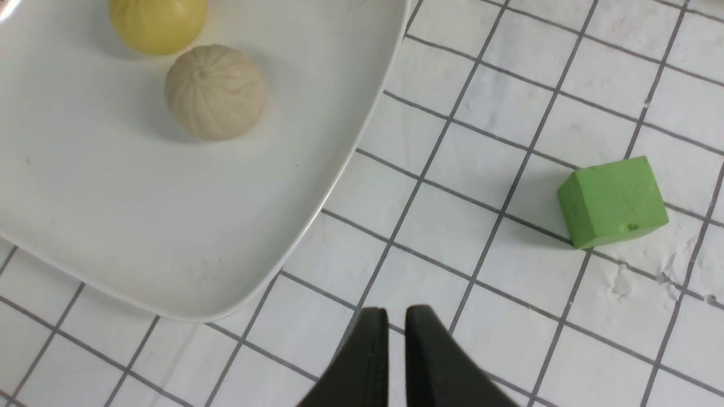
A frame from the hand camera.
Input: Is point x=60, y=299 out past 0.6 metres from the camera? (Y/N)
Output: N
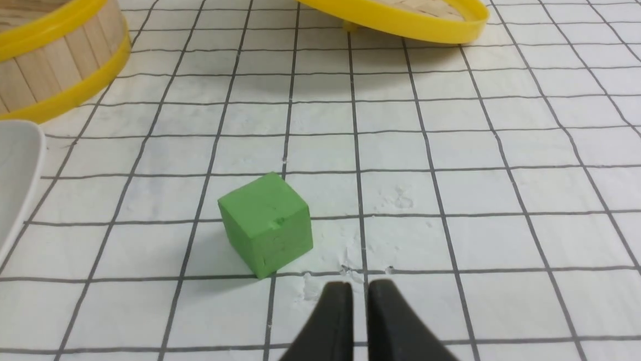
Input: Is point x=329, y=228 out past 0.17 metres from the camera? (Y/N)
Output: Y
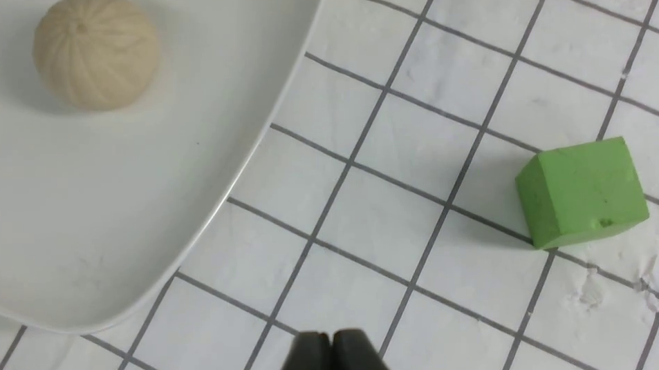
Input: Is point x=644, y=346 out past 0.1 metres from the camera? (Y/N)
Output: Y
